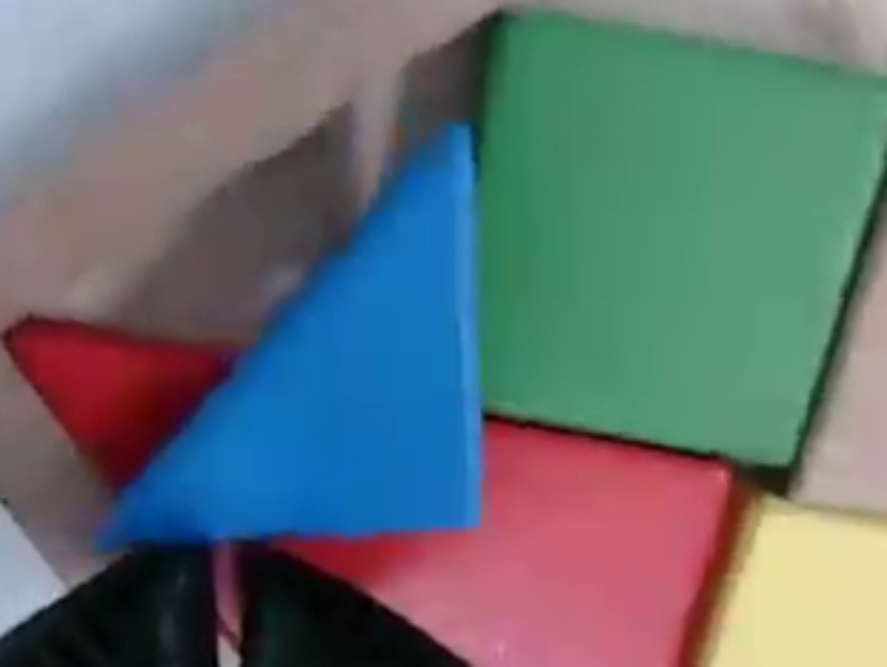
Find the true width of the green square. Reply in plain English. The span of the green square from edge to edge is 0.032 meters.
